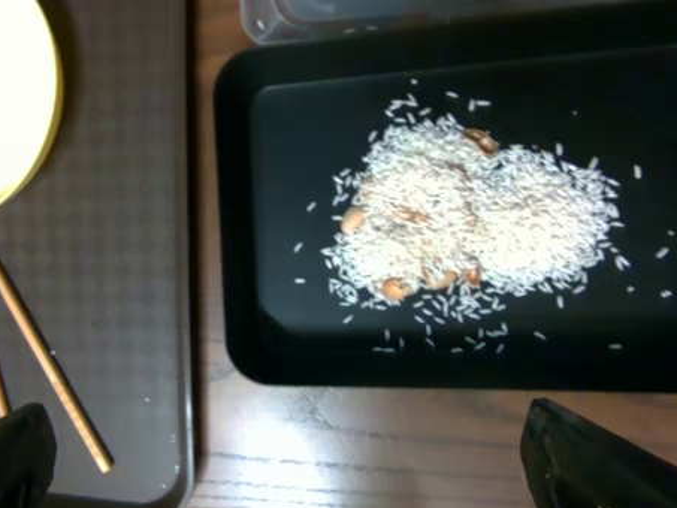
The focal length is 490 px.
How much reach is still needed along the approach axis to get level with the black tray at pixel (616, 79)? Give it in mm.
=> 207
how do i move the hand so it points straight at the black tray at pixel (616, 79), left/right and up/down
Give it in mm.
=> right by 181, up by 55
